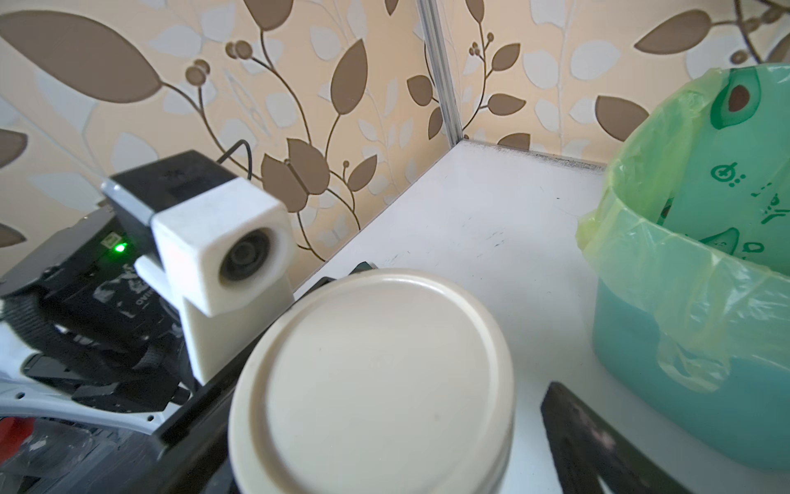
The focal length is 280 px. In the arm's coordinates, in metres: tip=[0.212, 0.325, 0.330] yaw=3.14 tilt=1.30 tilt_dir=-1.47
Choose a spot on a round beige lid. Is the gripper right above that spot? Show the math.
Round beige lid: pixel (374, 393)
Going straight down, the gripper lands at: (403, 399)
Error right in the image ≈ -0.001 m
Error up in the image ≈ -0.006 m, ignoring height (the point only appears above the landing spot because of the viewpoint)
Image right, in the arm's axes = (cos(yaw), sin(yaw)) = (cos(3.14), sin(3.14)) = (-1.000, 0.002)
Image up, in the arm's axes = (-sin(yaw), cos(yaw)) = (-0.002, -1.000)
Move = error right · image right + error up · image up = -0.001 · (-1.000, 0.002) + (-0.006) · (-0.002, -1.000) = (0.001, 0.006) m
Target = tip + move = (0.212, 0.325) + (0.001, 0.006) = (0.213, 0.331) m
Length of the move = √(0.001² + 0.006²) = 0.006 m
Lined up (within 0.02 m)? 0.006 < 0.02, so yes
